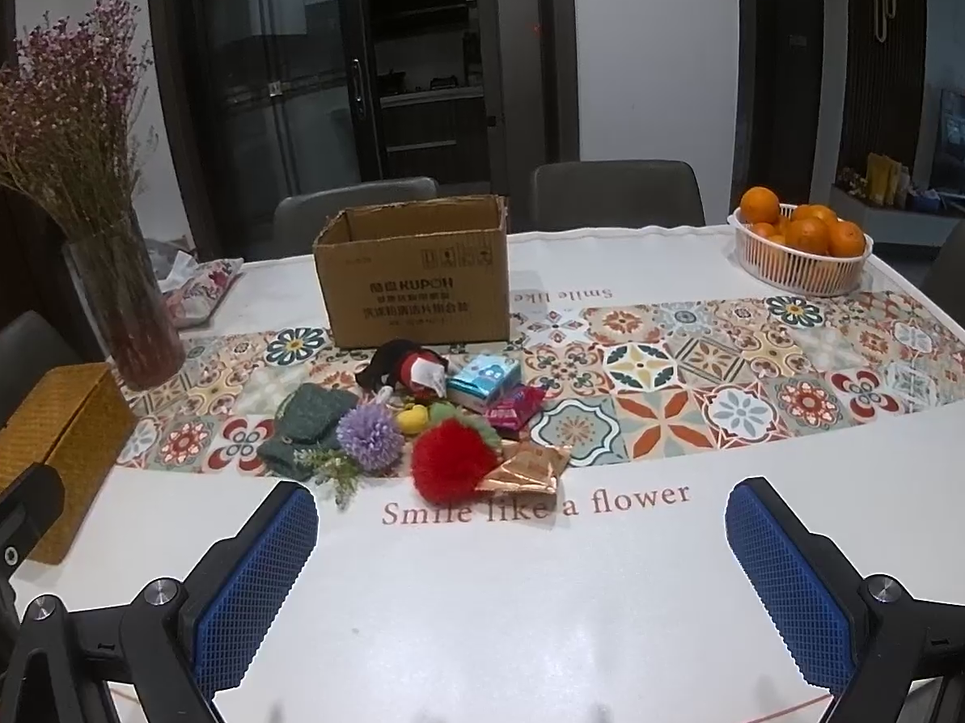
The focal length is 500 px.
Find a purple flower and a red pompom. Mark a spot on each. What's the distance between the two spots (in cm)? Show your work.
Purple flower: at (370, 433), depth ≈ 43.4 cm
Red pompom: at (451, 455), depth ≈ 40.6 cm
Offset across the image ≈ 7.9 cm
Depth offset = 43.4 - 40.6 = 2.8 cm
Total distance = sqrt(offset across the image^2 + depth offset^2) = sqrt(7.9^2 + 2.8^2) = 8.4 cm
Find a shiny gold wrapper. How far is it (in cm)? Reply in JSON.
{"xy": [532, 467], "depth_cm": 41.5}
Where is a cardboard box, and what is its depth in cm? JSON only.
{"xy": [406, 269], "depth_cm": 56.8}
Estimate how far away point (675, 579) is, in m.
0.344
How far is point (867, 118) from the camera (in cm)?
218.3
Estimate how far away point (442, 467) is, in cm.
40.3
